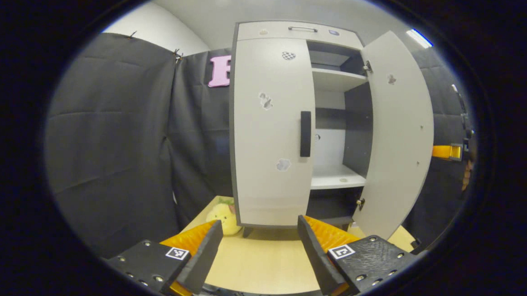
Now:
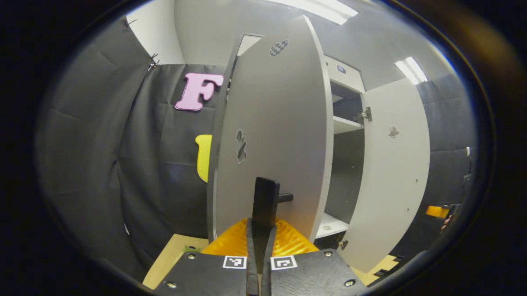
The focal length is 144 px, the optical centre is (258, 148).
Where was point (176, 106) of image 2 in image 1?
[209, 84]
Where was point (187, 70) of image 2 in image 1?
[211, 55]
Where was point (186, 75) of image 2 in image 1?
[211, 59]
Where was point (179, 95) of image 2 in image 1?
[209, 76]
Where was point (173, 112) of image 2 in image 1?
[208, 89]
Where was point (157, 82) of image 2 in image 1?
[187, 70]
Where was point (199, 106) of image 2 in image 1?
[228, 81]
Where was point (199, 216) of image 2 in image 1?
hidden
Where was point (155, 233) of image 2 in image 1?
[201, 193]
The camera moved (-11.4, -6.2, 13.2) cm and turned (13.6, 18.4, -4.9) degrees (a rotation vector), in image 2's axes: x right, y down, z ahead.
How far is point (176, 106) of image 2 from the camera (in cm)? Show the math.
Match in image 1: (209, 84)
Lens distortion: too large to triangulate
Depth by eye: about 73.3 cm
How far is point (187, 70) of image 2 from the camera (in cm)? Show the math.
Match in image 1: (211, 55)
Lens distortion: too large to triangulate
Depth by eye: about 78.0 cm
